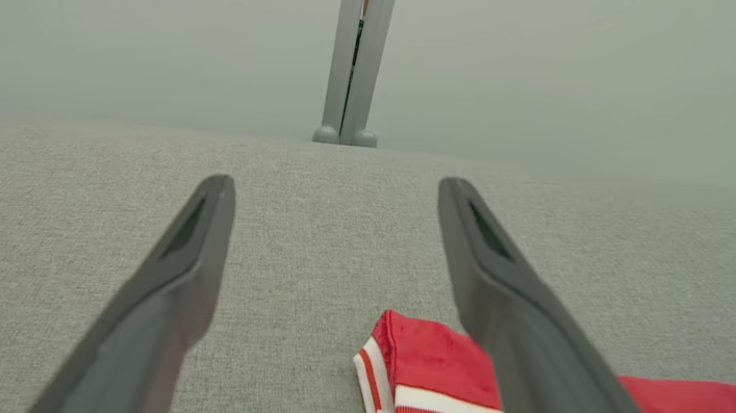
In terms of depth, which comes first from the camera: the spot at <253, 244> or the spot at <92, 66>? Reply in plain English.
The spot at <253, 244> sits closer.
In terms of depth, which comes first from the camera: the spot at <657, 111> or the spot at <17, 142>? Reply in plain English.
The spot at <17, 142> sits closer.
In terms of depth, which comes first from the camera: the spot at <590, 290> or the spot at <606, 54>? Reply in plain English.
The spot at <590, 290> sits closer.
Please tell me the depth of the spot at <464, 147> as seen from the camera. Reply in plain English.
Around 89.3 centimeters.
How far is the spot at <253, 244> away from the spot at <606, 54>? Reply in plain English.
About 75.0 centimeters, straight-line.
